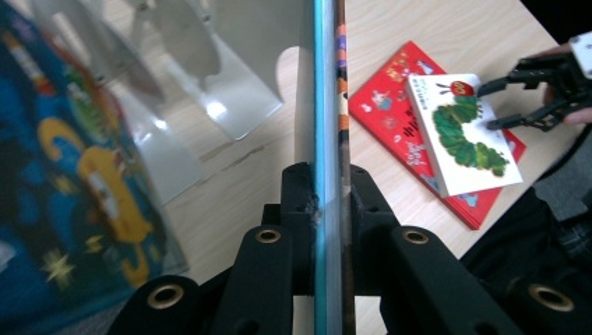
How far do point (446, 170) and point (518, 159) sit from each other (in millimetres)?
146

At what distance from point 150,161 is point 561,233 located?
0.61 meters

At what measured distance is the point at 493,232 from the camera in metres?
0.49

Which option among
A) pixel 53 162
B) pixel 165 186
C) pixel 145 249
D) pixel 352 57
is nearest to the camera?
pixel 53 162

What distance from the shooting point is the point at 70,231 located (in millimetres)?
154

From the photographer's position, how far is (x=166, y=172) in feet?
1.12

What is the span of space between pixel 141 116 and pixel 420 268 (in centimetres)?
36.8

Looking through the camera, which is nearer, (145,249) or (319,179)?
(319,179)

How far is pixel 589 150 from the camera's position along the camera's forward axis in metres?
1.47

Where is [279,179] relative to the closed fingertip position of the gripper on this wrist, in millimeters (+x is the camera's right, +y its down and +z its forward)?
(-29, 7, 257)

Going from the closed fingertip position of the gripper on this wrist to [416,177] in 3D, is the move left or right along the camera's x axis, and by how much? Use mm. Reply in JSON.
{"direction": "right", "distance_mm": 155}

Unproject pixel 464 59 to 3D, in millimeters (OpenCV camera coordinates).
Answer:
(282, -182, 505)

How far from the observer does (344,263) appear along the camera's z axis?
0.253 ft

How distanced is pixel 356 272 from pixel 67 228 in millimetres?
152

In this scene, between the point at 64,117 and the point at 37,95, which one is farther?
the point at 64,117

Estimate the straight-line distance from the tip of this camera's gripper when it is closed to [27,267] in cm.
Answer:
12.1

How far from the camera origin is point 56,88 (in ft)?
0.69

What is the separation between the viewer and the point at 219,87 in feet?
1.27

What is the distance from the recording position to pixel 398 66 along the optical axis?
45.4cm

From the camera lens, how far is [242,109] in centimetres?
38.5

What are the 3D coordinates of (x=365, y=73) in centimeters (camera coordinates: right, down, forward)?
(10.2, -14.0, 44.9)

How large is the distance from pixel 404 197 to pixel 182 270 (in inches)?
11.08

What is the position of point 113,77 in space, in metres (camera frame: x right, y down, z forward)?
(-0.204, -0.101, 0.336)

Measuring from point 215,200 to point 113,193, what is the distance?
131mm

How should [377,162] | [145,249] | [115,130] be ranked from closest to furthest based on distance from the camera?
[145,249], [115,130], [377,162]

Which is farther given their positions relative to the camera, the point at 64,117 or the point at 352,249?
the point at 64,117

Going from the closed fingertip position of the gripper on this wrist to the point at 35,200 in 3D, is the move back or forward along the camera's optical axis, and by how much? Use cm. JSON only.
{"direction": "forward", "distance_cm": 2.7}
